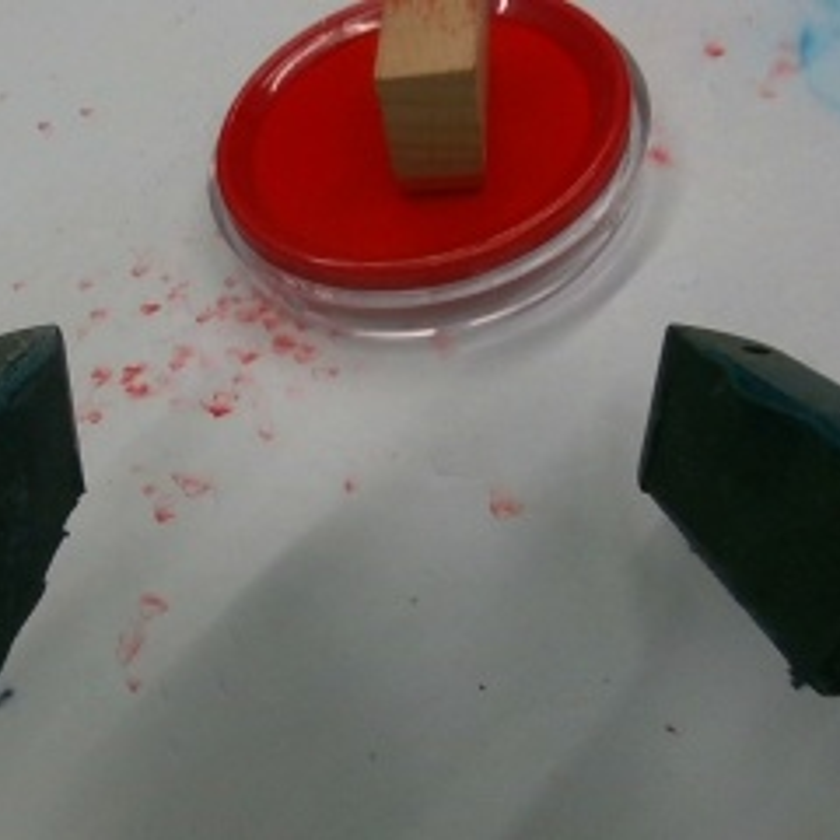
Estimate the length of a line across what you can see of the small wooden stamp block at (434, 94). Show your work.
True size ≈ 1.5 cm
Edges: (379, 94), (484, 94)
Size in the image = 484 - 379 = 105 px
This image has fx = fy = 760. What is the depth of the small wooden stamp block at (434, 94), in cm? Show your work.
Distance from the camera = focal length * true size / size in the image = 760 * 1.5 / 105 = 10.9 cm
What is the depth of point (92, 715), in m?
0.113
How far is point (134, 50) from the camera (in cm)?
19.9
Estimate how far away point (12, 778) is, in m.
0.111
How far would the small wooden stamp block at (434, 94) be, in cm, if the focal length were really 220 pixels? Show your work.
Distance from the camera = focal length * true size / size in the image = 220 * 1.5 / 105 = 3.1 cm
